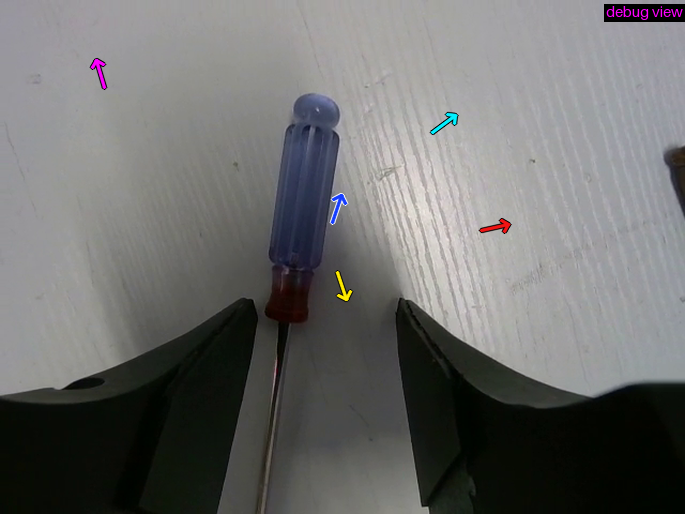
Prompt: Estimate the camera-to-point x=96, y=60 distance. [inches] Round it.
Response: 6 inches

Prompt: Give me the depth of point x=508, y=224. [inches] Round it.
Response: 6 inches

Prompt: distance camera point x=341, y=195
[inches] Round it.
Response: 6 inches

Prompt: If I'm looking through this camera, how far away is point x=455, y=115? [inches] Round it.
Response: 6 inches

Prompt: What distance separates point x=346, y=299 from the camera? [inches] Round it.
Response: 6 inches

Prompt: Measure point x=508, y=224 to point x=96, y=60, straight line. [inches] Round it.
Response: 6 inches

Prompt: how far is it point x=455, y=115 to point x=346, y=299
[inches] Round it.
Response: 3 inches

